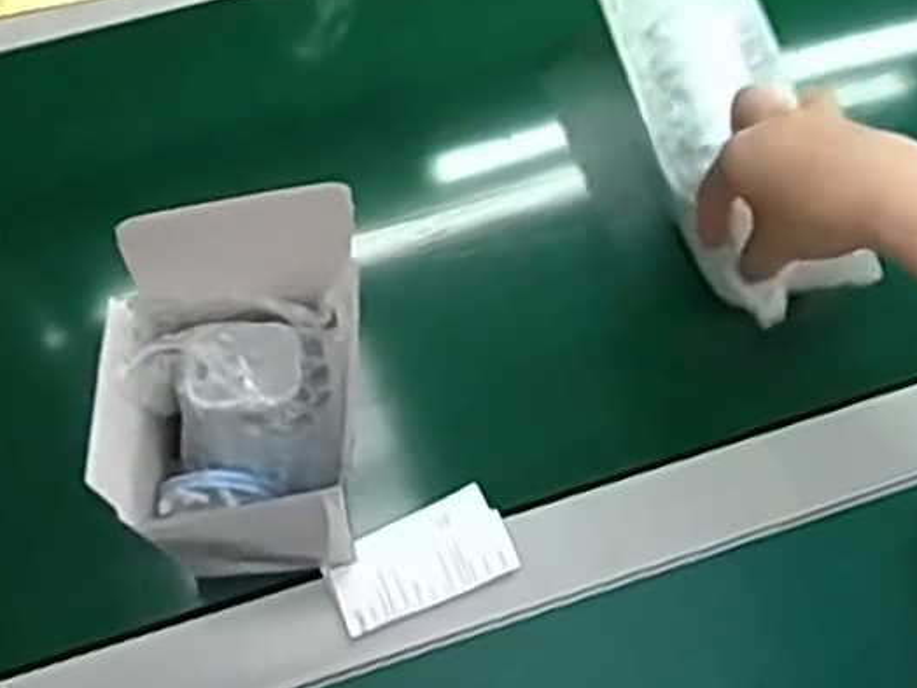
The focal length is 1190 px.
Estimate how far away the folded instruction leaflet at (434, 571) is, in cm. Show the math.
Opposite edges: (334, 602), (505, 523)
True size ≈ 8.3 cm
Size in pixels = sqrt((505 - 334)^2 + (602 - 523)^2) = 188 px
Distance = focal length * true size / size in pixels = 1190 * 8.3 / 188 = 52.5 cm
